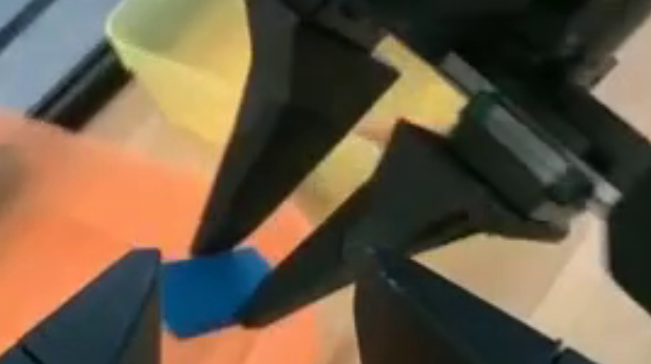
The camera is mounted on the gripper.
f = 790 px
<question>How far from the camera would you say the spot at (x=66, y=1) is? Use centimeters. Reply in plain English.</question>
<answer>194.3 cm from the camera.</answer>
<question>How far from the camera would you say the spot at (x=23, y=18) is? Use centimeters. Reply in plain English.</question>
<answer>194.0 cm from the camera.</answer>
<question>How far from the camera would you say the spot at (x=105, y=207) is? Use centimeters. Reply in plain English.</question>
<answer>35.6 cm from the camera.</answer>
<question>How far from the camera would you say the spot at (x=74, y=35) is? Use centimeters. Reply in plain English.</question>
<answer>185.4 cm from the camera.</answer>
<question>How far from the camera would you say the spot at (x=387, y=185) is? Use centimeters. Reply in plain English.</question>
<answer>18.8 cm from the camera.</answer>
